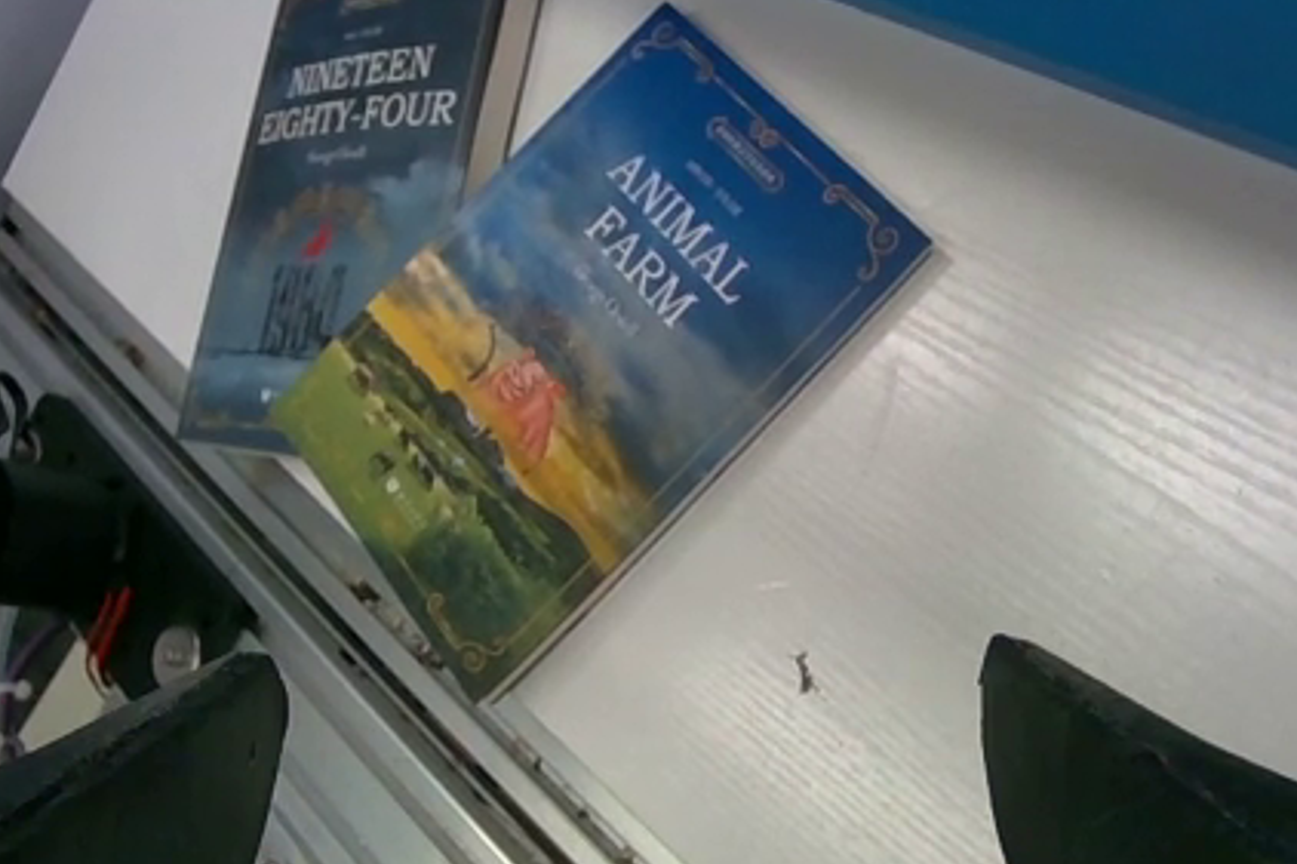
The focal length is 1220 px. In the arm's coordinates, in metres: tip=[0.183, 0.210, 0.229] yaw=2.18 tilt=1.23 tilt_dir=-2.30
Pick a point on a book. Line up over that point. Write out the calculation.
Book: pixel (563, 367)
Spot straight below the gripper: (1077, 776)
Offset right in the image: about -0.148 m
Offset up in the image: about 0.140 m
Image right, in the arm's axes = (cos(yaw), sin(yaw)) = (cos(2.18), sin(2.18)) = (-0.572, 0.820)
Image up, in the arm's axes = (-sin(yaw), cos(yaw)) = (-0.820, -0.572)
Move = offset right * image right + offset up * image up = -0.148 * (-0.572, 0.820) + 0.140 * (-0.820, -0.572) = (-0.030, -0.201) m
Target = tip + move = (0.183, 0.210) + (-0.030, -0.201) = (0.153, 0.009) m
Length of the move = sqrt((-0.030)^2 + (-0.201)^2) = 0.203 m
Already lined up (within 0.02 m)? 0.203 >= 0.02, so no
